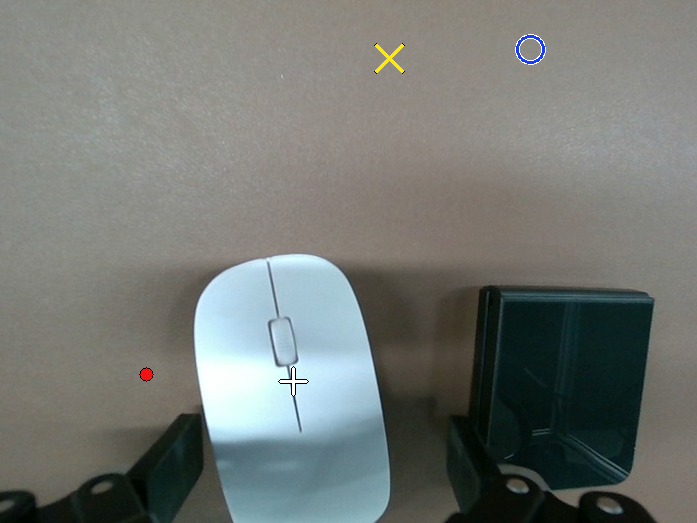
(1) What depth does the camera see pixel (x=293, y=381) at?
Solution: Approximately 5.5 inches
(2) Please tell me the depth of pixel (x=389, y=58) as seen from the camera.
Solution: Approximately 6.1 inches
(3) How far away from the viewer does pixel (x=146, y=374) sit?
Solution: Approximately 6.0 inches
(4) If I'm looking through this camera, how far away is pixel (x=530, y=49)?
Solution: Approximately 6.5 inches
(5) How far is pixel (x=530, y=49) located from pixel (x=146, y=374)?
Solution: Approximately 7.6 inches
